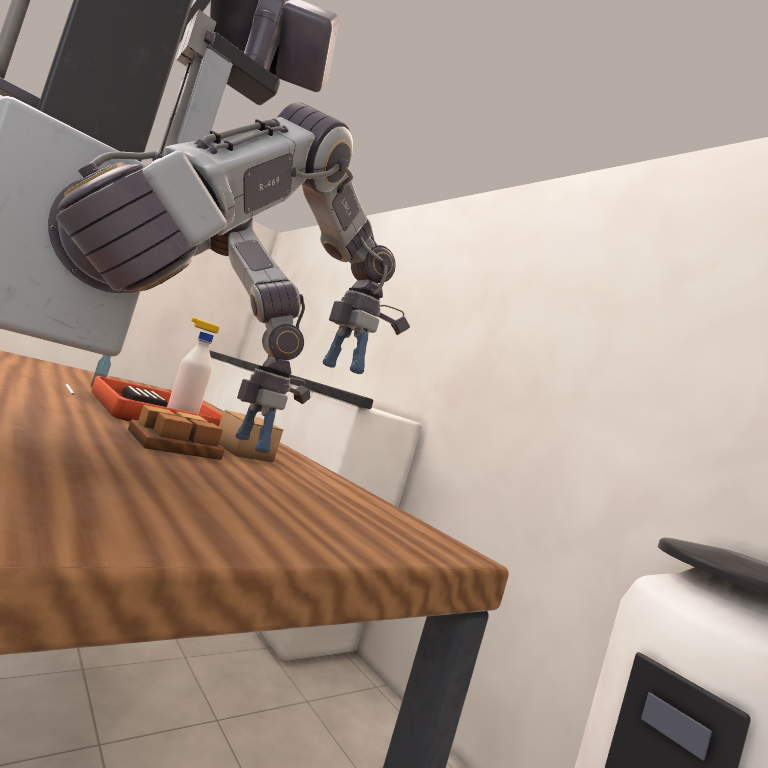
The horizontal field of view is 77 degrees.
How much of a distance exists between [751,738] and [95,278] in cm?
114.8

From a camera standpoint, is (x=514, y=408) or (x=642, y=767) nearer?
(x=642, y=767)

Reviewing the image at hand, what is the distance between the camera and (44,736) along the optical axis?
114.9cm

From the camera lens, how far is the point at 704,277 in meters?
1.31

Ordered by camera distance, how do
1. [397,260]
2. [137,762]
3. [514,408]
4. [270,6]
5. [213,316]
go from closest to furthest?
1. [270,6]
2. [137,762]
3. [514,408]
4. [397,260]
5. [213,316]

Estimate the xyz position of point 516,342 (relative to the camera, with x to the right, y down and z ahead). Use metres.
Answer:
(0.470, -0.147, 1.714)

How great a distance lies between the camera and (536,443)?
1.56m

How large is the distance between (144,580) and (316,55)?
0.74 m

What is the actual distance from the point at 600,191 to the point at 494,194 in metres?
0.47

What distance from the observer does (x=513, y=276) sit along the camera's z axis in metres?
1.80

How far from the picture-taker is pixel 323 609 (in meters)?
0.53

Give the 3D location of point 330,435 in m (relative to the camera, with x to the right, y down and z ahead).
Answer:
(-0.202, 0.195, 1.827)

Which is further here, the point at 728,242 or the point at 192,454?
the point at 728,242

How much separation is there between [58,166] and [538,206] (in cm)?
165.6

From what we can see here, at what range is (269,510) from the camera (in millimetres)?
678

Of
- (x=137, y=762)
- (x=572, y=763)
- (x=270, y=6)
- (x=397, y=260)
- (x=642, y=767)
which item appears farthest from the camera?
(x=397, y=260)

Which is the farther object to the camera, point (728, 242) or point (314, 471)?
point (728, 242)

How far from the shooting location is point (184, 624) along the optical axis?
435 mm

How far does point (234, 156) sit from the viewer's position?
1.577 ft

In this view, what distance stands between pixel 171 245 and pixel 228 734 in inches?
55.96

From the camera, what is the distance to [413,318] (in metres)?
2.16

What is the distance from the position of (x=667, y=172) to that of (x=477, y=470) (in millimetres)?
1106

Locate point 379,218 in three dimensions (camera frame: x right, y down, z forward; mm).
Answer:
(-24, -880, 2569)
